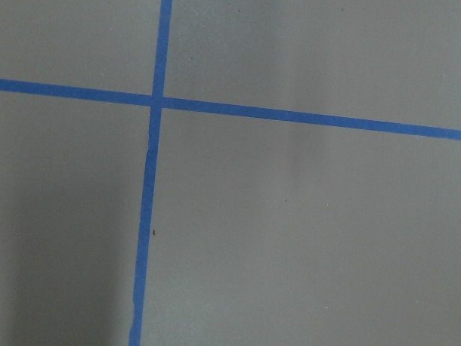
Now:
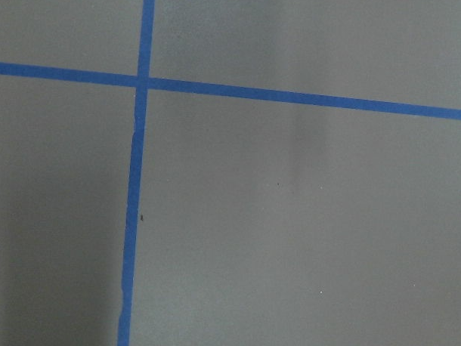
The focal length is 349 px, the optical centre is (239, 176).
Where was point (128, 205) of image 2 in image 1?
[140, 220]
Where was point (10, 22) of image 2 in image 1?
[31, 43]
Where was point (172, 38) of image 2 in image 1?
[186, 60]
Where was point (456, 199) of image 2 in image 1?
[458, 217]
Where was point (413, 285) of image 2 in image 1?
[416, 300]
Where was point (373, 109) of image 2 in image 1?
[378, 129]
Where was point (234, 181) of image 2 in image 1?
[243, 197]
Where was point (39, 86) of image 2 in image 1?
[58, 104]
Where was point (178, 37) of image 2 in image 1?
[192, 58]
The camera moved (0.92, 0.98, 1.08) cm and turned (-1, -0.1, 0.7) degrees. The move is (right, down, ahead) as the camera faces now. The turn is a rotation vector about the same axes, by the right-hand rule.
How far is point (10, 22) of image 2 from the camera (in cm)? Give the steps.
Match in image 1: (31, 43)
Lens distortion: small
With the camera's turn undone = (31, 43) rotated by (1, 0.1, -0.7) degrees = (29, 39)
Disparity in x = 29 - 10 = 19 px
Pixels from centre = 29 - 239 = -210 px
Depth = (focal length * move right - pixels from centre * move ahead) / disparity = (349 * 0.92 - (-210) * 1.08) / 19 = (321.08 - (-226.8)) / 19 = 547.88 / 19 = 28.8 cm
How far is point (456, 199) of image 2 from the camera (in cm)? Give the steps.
Match in image 1: (458, 217)
Lens distortion: small
With the camera's turn undone = (458, 217) rotated by (1, 0.1, -0.7) degrees = (459, 208)
Disparity in y = 208 - 199 = 9 px, too small to triangulate
Depth ≈ 35.3 cm
